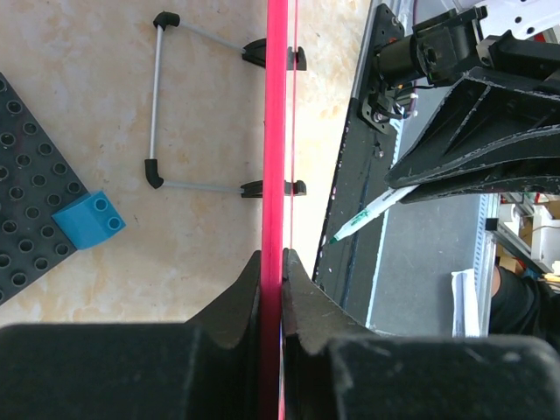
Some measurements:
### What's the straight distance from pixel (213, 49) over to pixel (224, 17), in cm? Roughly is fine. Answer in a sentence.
My estimate is 4 cm.

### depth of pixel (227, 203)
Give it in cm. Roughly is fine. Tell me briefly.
Close to 38 cm.

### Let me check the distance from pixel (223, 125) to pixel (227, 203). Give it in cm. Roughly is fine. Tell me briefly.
Around 8 cm, point to point.

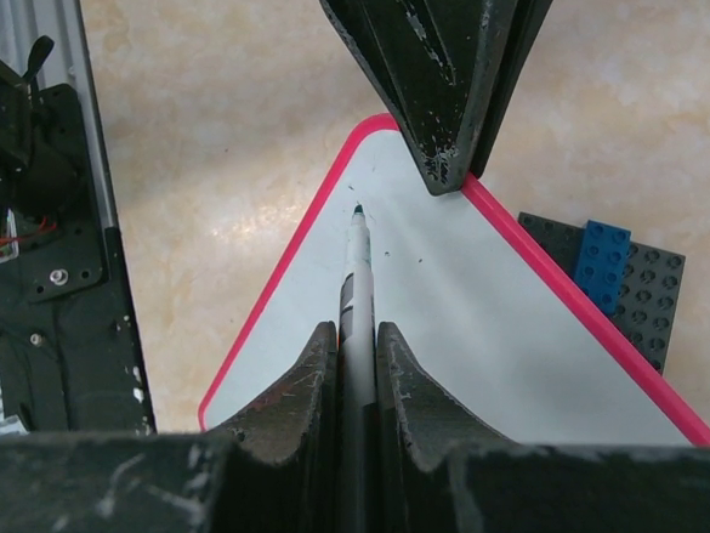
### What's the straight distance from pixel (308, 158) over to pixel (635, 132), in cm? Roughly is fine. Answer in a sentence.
My estimate is 27 cm.

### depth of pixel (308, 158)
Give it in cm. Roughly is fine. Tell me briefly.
Close to 45 cm.

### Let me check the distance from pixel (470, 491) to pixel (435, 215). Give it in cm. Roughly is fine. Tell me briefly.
Around 16 cm, point to point.

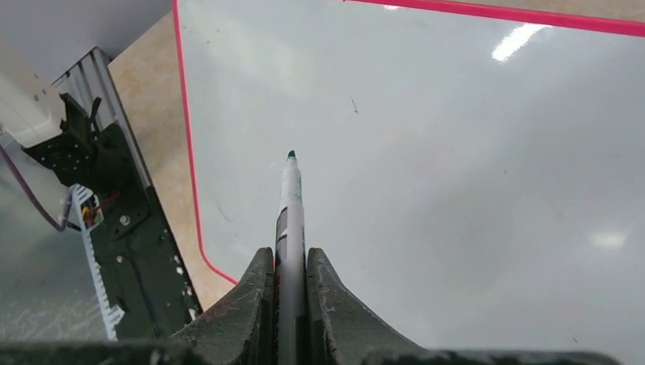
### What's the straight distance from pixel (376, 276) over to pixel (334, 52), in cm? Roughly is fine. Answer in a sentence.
My estimate is 16 cm.

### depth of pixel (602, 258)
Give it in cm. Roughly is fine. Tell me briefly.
Close to 23 cm.

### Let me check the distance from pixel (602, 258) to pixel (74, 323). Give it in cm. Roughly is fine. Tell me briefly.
Around 59 cm, point to point.

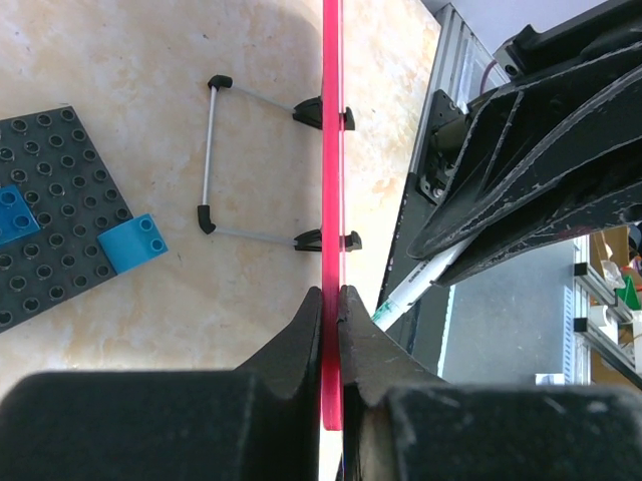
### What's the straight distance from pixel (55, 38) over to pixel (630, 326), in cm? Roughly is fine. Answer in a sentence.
My estimate is 118 cm.

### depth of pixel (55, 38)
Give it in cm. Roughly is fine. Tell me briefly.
Close to 34 cm.

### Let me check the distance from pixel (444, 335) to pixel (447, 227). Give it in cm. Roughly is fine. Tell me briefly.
Around 43 cm, point to point.

